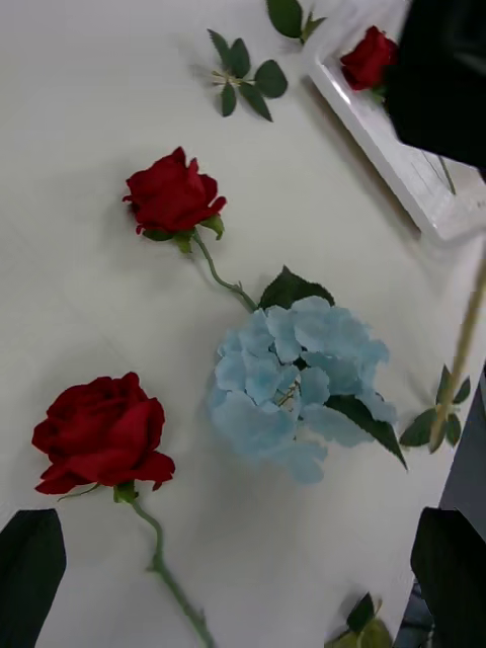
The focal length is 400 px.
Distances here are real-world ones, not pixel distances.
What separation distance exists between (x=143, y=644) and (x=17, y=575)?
10.58 inches

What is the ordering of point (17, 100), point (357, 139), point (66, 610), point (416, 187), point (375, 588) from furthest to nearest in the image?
point (416, 187), point (357, 139), point (375, 588), point (17, 100), point (66, 610)

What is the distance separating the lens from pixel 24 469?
271 millimetres

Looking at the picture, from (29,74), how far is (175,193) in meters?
0.176

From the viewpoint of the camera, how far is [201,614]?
0.309 m

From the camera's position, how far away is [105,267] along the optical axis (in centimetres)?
33.9

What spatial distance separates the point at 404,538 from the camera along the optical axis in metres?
0.446

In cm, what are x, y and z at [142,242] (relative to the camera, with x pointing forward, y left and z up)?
(36.4, 9.1, 7.5)

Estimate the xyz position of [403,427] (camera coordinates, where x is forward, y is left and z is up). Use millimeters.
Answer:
(494, -203, -129)

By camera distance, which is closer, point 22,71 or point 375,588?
point 22,71

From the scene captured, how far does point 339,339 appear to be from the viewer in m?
0.333

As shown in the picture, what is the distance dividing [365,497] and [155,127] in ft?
1.484

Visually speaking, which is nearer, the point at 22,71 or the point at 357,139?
the point at 22,71

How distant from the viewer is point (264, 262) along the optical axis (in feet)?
1.442

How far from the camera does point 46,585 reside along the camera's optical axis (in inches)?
3.74

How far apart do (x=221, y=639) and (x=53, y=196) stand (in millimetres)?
385

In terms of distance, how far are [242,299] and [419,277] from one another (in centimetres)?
33.6

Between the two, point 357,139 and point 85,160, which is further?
point 357,139

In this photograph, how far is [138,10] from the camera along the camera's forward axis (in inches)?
17.09

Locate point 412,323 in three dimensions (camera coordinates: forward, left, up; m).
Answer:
(0.561, -0.243, 0.001)

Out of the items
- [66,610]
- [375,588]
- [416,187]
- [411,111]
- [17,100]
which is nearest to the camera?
[411,111]

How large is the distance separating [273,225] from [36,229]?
0.252 m

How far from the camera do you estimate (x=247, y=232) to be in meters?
0.437
